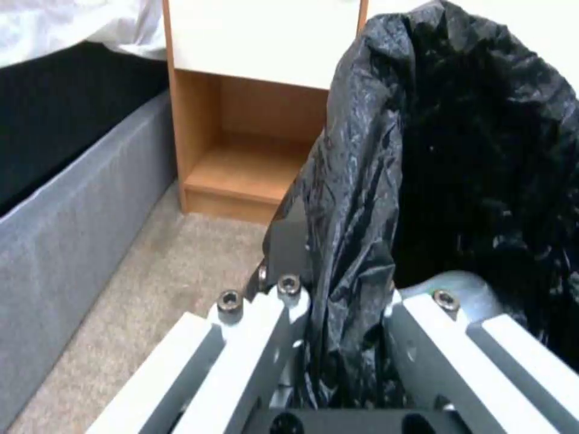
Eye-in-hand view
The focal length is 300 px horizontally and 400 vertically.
Prompt: Checking: how far is the spot at pixel (460,40) from my camera right now?
Response: 13.7 cm

Prompt: Check which of the spot at pixel (67,40) and the spot at pixel (352,222) is farther from the camera.
Response: the spot at pixel (67,40)

Prompt: what is distance of the spot at pixel (15,138) to the camera
Response: 40.8 cm

Prompt: What's the depth of the spot at pixel (290,255) in this frame?
Response: 10.9 cm

Prompt: Say which is nearer to the lens: the spot at pixel (190,52) or the spot at pixel (19,88).
Response: the spot at pixel (19,88)

Prompt: Kindly provide the distance between the spot at pixel (352,222) and the spot at pixel (15,138).
Response: 51.4 cm

Prompt: Estimate the distance that separates the spot at pixel (190,52) and the spot at pixel (290,255).
Response: 59.3 cm

